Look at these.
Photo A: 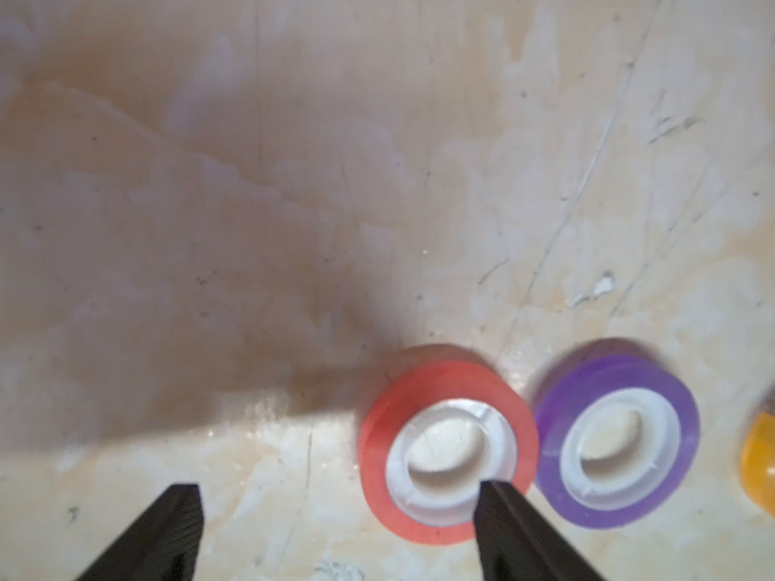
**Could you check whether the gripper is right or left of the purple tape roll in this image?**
left

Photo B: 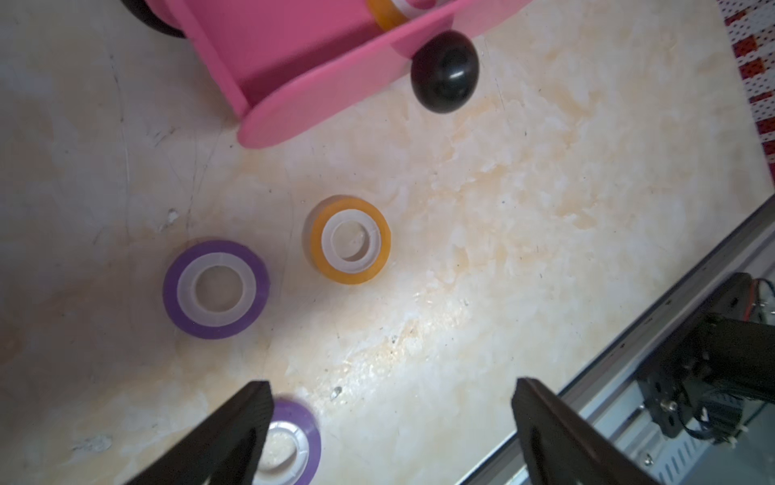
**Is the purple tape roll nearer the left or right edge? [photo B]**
left

